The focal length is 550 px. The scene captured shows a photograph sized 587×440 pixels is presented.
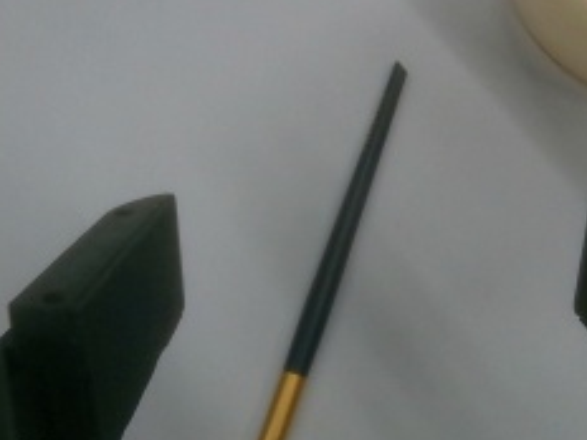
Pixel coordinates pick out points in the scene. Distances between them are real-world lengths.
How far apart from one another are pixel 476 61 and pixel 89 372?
17.2 centimetres

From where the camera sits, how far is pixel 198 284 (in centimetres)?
17.4

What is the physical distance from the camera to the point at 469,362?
0.553 ft

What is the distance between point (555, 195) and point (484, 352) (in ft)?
0.19

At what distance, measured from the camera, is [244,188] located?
0.593 ft

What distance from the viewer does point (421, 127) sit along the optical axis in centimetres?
18.7

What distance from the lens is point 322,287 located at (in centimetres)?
17.0

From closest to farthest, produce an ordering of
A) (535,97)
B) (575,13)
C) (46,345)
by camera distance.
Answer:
(46,345)
(575,13)
(535,97)

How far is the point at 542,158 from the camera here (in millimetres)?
185

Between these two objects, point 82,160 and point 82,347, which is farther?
point 82,160

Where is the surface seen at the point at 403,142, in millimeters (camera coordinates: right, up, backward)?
(38, 26, -185)

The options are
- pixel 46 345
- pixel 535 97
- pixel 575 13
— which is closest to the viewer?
pixel 46 345

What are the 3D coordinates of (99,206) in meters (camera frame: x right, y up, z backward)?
(-0.061, 0.005, -0.179)

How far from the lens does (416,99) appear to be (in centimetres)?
18.9

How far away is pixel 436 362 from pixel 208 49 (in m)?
0.13

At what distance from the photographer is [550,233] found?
178mm

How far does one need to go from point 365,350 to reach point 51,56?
5.67 inches

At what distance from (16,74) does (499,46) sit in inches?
6.71

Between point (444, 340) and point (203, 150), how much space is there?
9.8 cm

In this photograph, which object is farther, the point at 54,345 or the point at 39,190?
the point at 39,190

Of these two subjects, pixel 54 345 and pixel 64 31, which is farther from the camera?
pixel 64 31

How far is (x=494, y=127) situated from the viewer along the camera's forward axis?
18.7 cm

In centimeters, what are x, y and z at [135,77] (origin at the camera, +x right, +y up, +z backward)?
(-5.4, 4.9, -19.0)
